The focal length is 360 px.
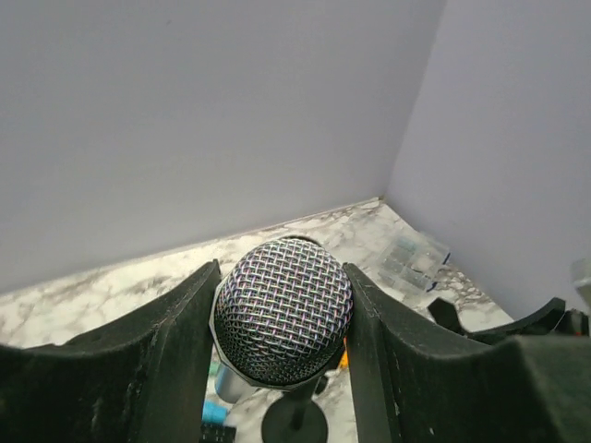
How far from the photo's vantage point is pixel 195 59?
0.637m

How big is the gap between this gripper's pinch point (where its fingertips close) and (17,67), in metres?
0.605

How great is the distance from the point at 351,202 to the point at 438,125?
0.328 m

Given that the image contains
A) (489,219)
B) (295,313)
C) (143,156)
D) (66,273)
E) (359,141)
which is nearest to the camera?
(295,313)

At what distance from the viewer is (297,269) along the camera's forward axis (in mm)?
124

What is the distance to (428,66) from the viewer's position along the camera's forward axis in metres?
0.919

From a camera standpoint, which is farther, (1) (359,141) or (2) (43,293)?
(1) (359,141)

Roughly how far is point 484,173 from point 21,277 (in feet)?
3.413

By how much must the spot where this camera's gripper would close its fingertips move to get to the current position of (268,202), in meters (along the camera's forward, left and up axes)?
(0.793, 0.071, 0.079)

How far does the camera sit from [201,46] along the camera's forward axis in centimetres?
62.8

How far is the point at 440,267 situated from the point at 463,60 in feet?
1.645

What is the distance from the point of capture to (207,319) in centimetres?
12.4

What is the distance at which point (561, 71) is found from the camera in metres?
0.668

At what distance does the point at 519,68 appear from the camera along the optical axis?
2.399 feet

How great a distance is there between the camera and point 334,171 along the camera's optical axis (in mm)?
993

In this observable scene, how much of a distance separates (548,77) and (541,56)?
0.042 m

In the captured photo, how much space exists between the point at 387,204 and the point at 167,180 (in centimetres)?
68.8

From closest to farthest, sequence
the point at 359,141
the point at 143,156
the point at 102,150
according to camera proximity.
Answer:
1. the point at 102,150
2. the point at 143,156
3. the point at 359,141

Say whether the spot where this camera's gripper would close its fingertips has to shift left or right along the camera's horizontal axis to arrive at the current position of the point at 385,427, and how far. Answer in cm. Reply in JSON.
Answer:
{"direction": "right", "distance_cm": 2.6}

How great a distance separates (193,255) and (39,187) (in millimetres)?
341

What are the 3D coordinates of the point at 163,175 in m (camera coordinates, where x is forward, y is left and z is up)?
(0.747, 0.278, 0.104)

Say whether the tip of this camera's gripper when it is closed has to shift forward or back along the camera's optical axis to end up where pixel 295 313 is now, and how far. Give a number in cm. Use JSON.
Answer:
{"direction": "back", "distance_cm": 3.2}

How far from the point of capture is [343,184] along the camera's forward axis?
104.2cm

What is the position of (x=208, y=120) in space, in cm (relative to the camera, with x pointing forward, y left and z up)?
(72.0, 17.9, 21.1)

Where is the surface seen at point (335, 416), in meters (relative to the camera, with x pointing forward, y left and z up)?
(0.617, -0.065, -0.328)

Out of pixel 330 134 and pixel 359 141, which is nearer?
pixel 330 134

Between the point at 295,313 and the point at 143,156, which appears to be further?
the point at 143,156
